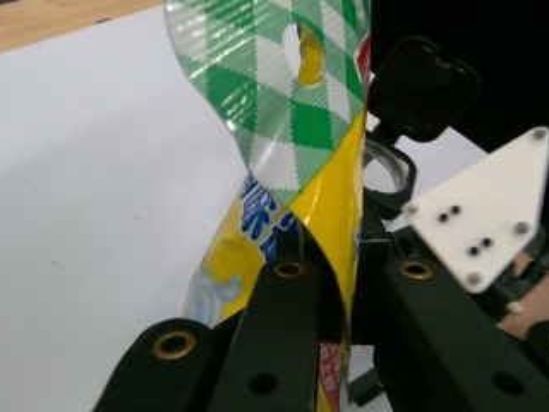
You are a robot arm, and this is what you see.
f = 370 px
the point at (450, 172) depth value - 472 millimetres.
the point at (369, 392) camera depth - 269 millimetres.
the point at (122, 284) z-depth - 257 millimetres.
which farther the point at (193, 169) vs the point at (414, 86) - The point at (193, 169).
